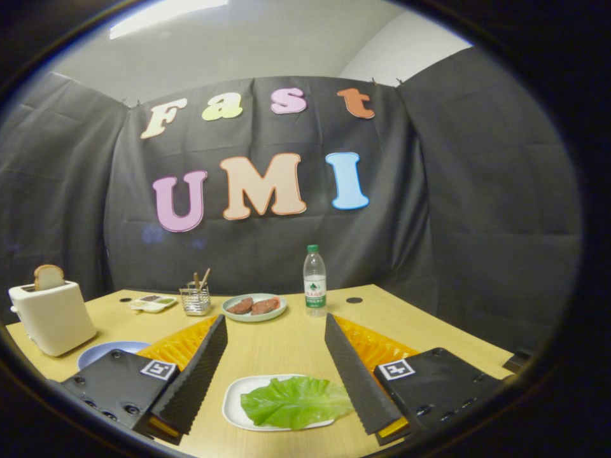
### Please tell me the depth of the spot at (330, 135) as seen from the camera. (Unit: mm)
961 mm

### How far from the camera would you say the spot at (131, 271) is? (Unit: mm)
782 mm

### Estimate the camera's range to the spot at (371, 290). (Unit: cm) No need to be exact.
74 cm

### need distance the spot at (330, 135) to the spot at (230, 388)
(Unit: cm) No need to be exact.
114 cm

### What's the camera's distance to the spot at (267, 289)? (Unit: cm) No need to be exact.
88 cm

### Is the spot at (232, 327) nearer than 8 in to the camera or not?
No

